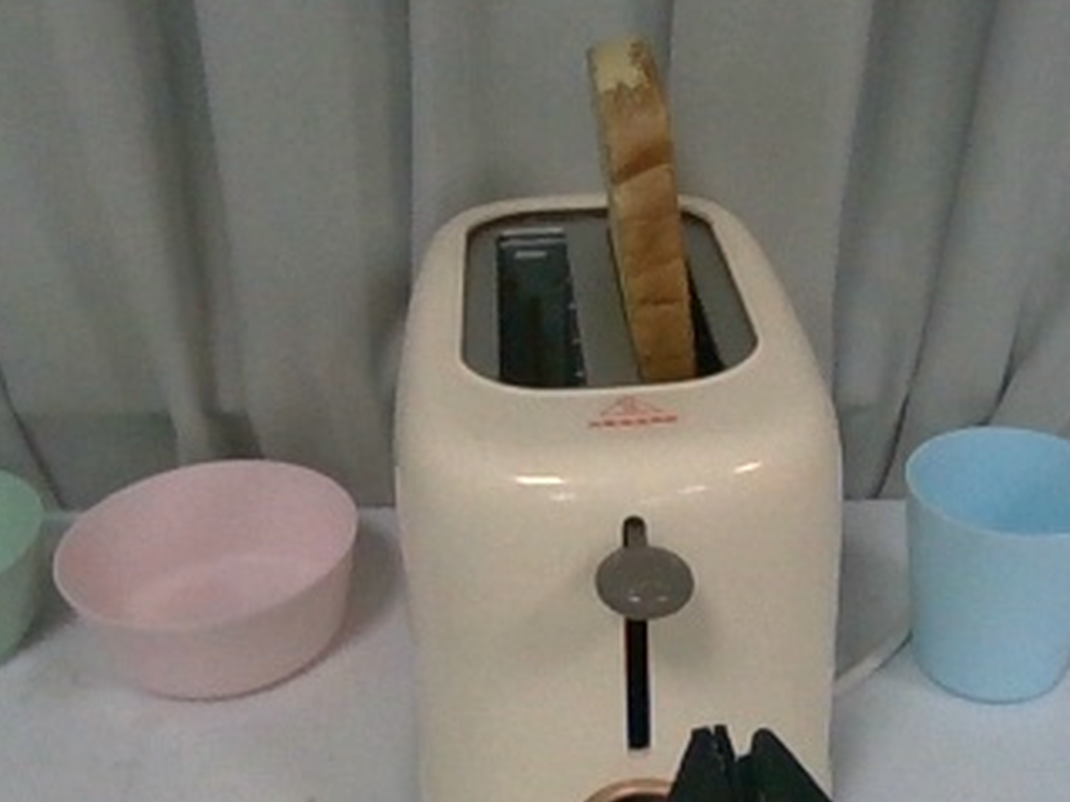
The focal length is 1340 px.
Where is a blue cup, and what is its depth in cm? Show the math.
Pixel: (977, 582)
Opposite edges: (1014, 431), (1014, 699)
Size in pixels = 699 - 431 = 268 px
Actual size ≈ 9.7 cm
Distance = focal length * actual size / size in pixels = 1340 * 9.7 / 268 = 48.5 cm
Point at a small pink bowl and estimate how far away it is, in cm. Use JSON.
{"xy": [209, 572], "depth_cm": 55.9}
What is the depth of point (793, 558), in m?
0.352
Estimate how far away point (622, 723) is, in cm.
36.3
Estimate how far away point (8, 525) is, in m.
0.557
